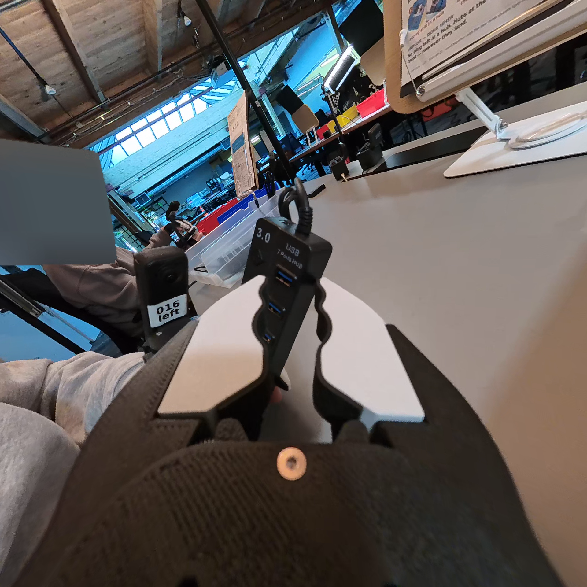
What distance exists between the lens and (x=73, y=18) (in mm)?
3155

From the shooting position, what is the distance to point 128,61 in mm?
4481

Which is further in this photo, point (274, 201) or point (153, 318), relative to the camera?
point (274, 201)

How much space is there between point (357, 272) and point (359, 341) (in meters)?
0.274

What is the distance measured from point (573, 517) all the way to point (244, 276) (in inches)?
7.80

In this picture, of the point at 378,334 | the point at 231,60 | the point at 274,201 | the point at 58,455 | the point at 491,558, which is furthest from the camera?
the point at 231,60

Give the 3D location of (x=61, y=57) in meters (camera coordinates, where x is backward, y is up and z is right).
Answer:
(-3.533, 3.392, -3.331)

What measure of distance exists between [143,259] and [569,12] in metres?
0.437

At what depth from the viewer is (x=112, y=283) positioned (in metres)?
0.948

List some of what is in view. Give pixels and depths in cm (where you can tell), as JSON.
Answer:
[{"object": "black cable", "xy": [298, 203]}, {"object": "grey table", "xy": [444, 254], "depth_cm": 28.2}, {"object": "hub", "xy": [287, 286], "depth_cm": 13.9}]

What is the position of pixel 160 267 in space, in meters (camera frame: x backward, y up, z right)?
(-0.224, 0.023, -0.121)

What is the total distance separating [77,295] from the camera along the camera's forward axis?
91.6cm

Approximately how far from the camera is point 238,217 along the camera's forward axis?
771 mm

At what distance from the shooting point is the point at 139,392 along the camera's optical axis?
0.068 meters

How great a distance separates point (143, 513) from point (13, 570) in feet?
0.848

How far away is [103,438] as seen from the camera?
0.058 m

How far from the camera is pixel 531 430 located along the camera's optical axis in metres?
0.137

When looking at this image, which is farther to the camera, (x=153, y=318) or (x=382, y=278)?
(x=382, y=278)
